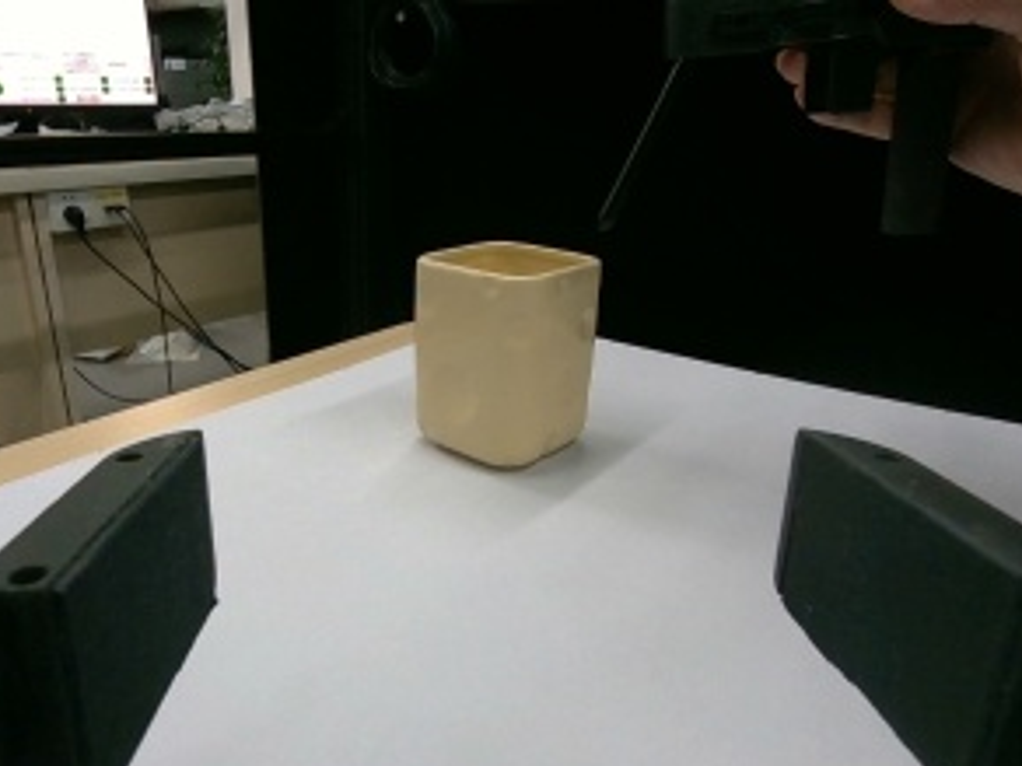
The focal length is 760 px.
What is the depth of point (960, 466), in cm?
44.2
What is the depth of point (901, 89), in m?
0.330
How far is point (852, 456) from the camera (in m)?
0.091
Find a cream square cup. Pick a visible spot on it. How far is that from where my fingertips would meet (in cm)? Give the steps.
Where the fingertips would meet: at (501, 469), depth ≈ 11.4 cm
Cream square cup: at (505, 292), depth ≈ 37.9 cm
Ahead = object depth − fingertip depth = 37.9 − 11.4 = 26.5 cm
Right of the fingertips ≈ 2.5 cm
Down from the fingertips ≈ -7.1 cm
Distance = √(ahead² + right² + down²) = √(26.5² + 2.5² + (-7.1)²) = 27.5 cm
